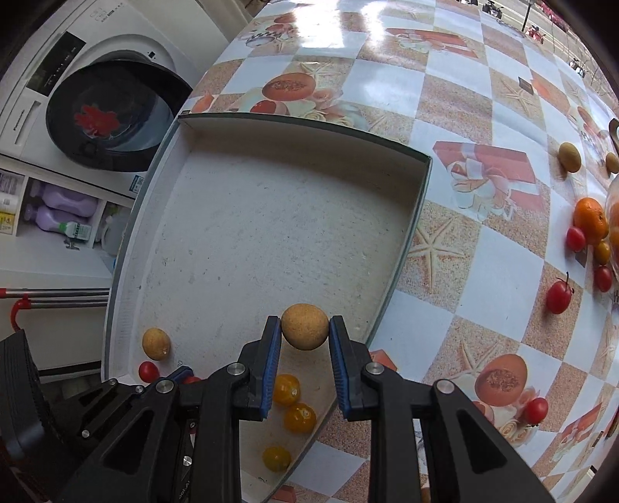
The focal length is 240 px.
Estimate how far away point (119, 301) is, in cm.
18.0
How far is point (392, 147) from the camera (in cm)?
11.6
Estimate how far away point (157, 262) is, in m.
0.193
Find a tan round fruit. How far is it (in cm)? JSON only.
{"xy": [304, 322], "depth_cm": 11.3}
